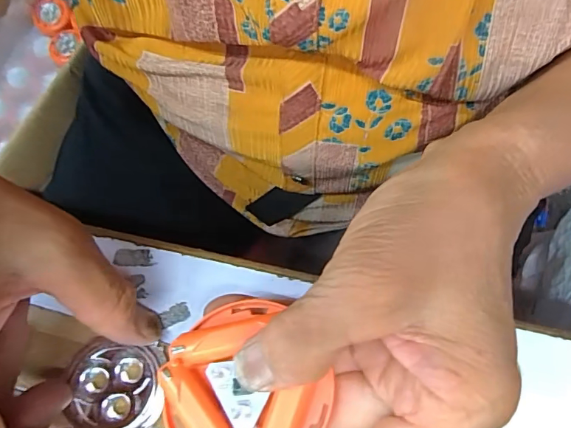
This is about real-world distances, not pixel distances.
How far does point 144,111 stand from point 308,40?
0.723ft

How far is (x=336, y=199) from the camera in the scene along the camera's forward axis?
1.065 ft

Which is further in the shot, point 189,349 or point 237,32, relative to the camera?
point 237,32

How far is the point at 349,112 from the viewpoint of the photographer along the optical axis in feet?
0.803

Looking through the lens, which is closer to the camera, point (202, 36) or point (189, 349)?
point (189, 349)

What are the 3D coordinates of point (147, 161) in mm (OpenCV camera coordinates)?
(-116, -44, 402)

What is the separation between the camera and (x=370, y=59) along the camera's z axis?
0.209 meters

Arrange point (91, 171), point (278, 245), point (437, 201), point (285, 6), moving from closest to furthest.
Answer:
point (437, 201), point (285, 6), point (91, 171), point (278, 245)

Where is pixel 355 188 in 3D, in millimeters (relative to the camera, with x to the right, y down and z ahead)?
(51, -17, 299)

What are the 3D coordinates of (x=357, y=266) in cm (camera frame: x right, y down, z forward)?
(2.1, 1.5, 12.1)

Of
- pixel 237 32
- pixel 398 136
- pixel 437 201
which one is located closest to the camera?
pixel 437 201

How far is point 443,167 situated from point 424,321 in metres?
0.049

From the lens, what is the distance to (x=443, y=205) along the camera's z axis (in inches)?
5.01

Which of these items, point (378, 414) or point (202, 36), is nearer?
point (378, 414)

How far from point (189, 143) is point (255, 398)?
0.780 ft

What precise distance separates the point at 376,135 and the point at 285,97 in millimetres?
56

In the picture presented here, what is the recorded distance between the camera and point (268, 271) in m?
0.212

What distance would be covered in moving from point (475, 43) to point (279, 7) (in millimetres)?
91

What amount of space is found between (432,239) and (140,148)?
0.328m

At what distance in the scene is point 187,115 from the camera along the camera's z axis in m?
0.288

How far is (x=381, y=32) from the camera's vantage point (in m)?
0.197

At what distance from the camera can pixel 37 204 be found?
0.554ft

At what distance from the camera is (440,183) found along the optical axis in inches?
5.18
